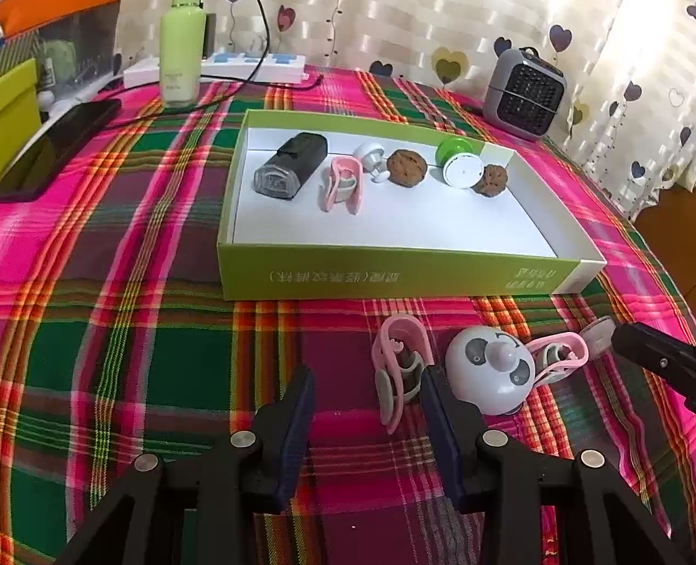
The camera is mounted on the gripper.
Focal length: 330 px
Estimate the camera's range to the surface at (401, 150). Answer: It's 0.233 meters away.
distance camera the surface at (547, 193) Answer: Looks like 0.235 meters.
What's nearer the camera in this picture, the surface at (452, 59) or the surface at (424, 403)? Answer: The nearer one is the surface at (424, 403).
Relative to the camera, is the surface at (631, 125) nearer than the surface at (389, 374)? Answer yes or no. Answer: No.
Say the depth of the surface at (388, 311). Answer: Somewhere near 0.163 meters.
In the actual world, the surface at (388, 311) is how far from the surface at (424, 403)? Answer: Looks like 0.067 meters.
